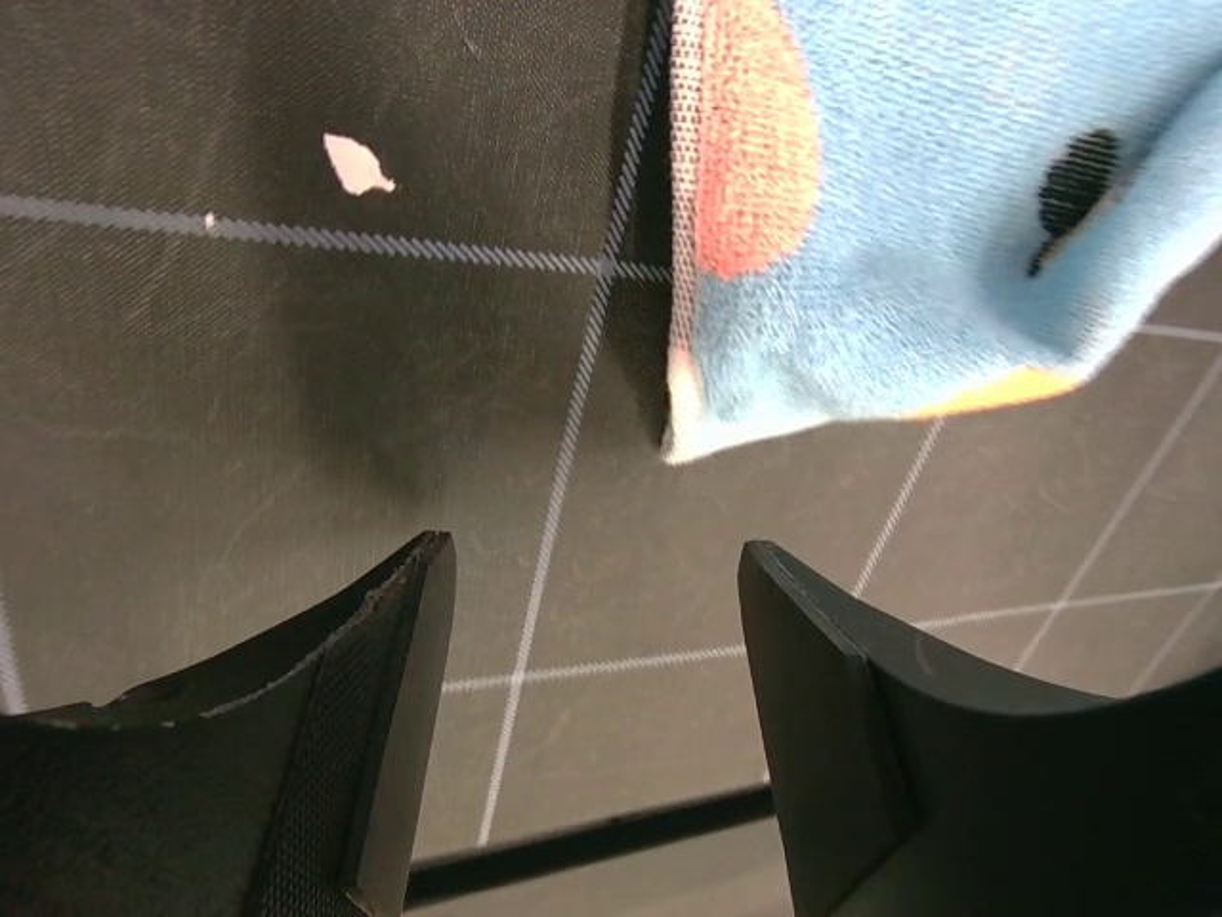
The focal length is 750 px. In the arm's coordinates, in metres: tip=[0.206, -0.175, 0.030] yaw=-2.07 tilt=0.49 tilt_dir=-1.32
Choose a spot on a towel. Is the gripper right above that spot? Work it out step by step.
Towel: at (940, 199)
Where the gripper would land: (560, 496)
Gap right in the image ~ 0.082 m
Gap up in the image ~ 0.060 m
Image right, in the arm's axes = (cos(yaw), sin(yaw)) = (cos(-2.07), sin(-2.07)) = (-0.479, -0.878)
Image up, in the arm's axes = (-sin(yaw), cos(yaw)) = (0.878, -0.479)
Move = gap right * image right + gap up * image up = 0.082 * (-0.479, -0.878) + 0.060 * (0.878, -0.479) = (0.013, -0.101) m
Target = tip + move = (0.206, -0.175) + (0.013, -0.101) = (0.219, -0.276) m
Length of the move = sqrt(0.013**2 + (-0.101)**2) = 0.102 m
Lined up (within 0.02 m)? 0.102 >= 0.02, so no
